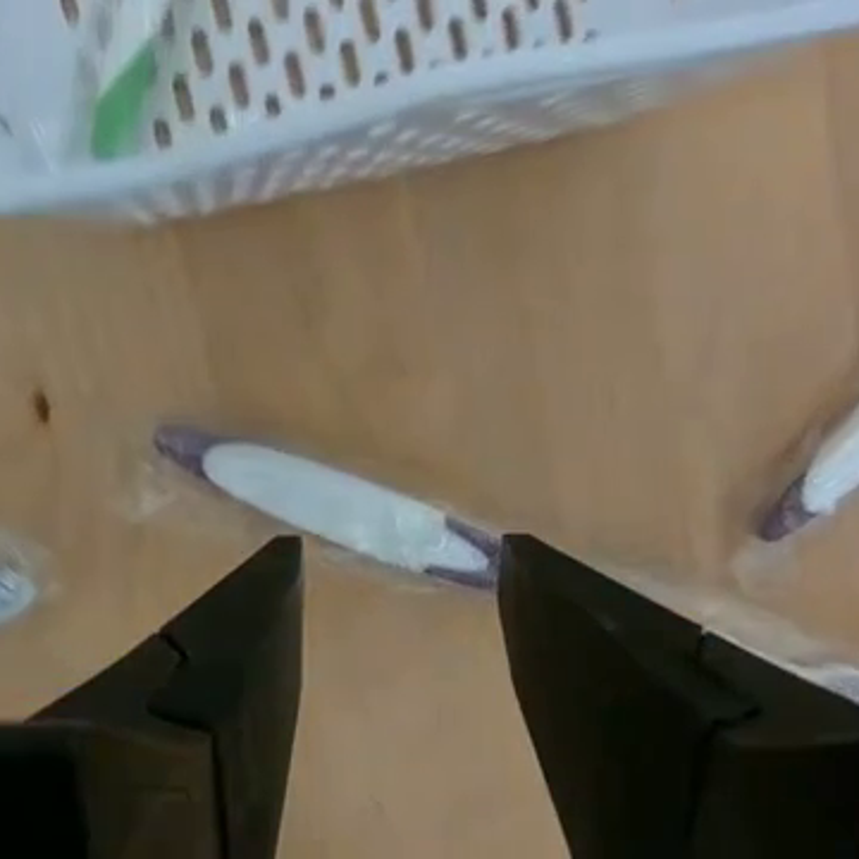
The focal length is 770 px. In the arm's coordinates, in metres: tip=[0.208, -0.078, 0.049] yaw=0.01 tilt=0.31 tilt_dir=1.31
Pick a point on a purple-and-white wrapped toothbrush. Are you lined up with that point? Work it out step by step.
Purple-and-white wrapped toothbrush: pixel (325, 507)
Spot straight below the gripper: (356, 512)
Error right in the picture ≈ -0.006 m
Error up in the picture ≈ 0.001 m
Picture right, in the arm's axes = (cos(yaw), sin(yaw)) = (cos(0.01), sin(0.01)) = (1.000, 0.010)
Picture up, in the arm's axes = (-sin(yaw), cos(yaw)) = (-0.010, 1.000)
Move = error right * picture right + error up * picture up = -0.006 * (1.000, 0.010) + 0.001 * (-0.010, 1.000) = (-0.006, 0.001) m
Goal = tip + move = (0.208, -0.078) + (-0.006, 0.001) = (0.202, -0.077) m
Distance to move = sqrt((-0.006)^2 + 0.001^2) = 0.006 m
Lined up (within 0.02 m)? 0.006 < 0.02, so yes
